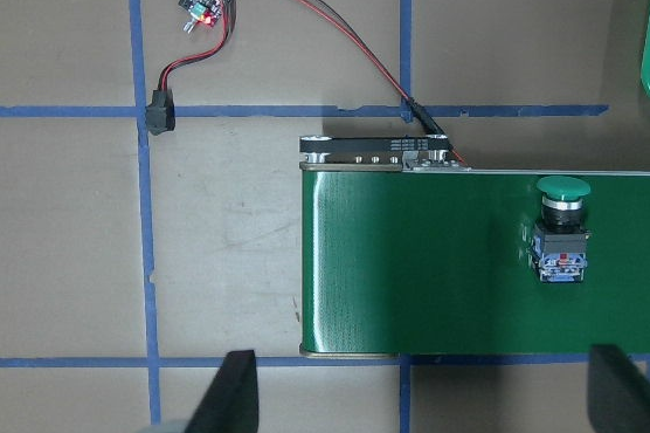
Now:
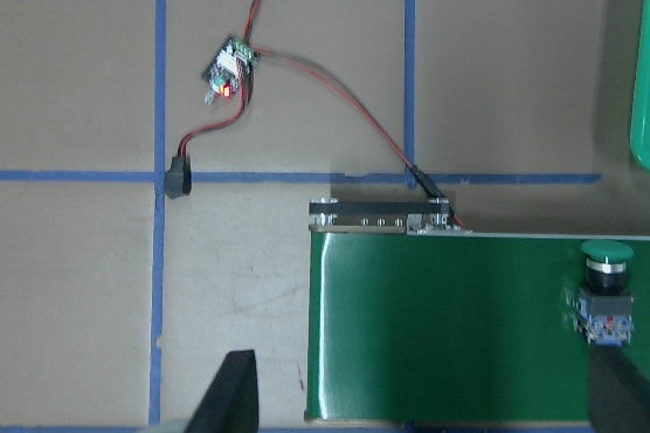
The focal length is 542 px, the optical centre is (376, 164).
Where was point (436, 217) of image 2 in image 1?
[433, 153]
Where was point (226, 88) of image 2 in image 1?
[206, 15]
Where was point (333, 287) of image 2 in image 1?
[326, 226]
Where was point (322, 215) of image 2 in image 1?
[313, 154]
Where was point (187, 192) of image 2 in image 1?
[171, 127]
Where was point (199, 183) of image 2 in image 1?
[183, 117]
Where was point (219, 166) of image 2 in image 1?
[204, 99]
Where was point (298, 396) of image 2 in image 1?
[294, 327]
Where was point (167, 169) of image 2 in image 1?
[149, 103]
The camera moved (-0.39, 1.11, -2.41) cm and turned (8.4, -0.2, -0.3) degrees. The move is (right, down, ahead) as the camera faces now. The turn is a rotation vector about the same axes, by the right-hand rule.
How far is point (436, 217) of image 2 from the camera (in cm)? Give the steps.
Match in image 1: (433, 153)
Lens distortion: small
With the camera's turn undone = (433, 153) rotated by (-8.4, 0.2, 0.3) degrees = (435, 233)
Disparity in y = 233 − 217 = 16 px
Pixels from centre = 233 − 164 = 69 px
Depth = (focal length × move down − pixels from centre × move ahead) / disparity = (542 × 1.11 − 69 × (-2.41)) / 16 = (601.62 − (-166.29)) / 16 = 767.91 / 16 = 48.0 cm
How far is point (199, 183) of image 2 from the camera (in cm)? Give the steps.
Match in image 1: (183, 117)
Lens distortion: small
With the camera's turn undone = (183, 117) rotated by (-8.4, 0.2, 0.3) degrees = (186, 196)
Disparity in x = 186 − 199 = -13 px
Pixels from centre = 186 − 376 = -190 px
Depth = (focal length × move right − pixels from centre × move ahead) / disparity = (542 × (-0.39) − (-190) × (-2.41)) / (-13) = (-211.38 − 457.9) / (-13) = -669.28 / (-13) = 51.5 cm
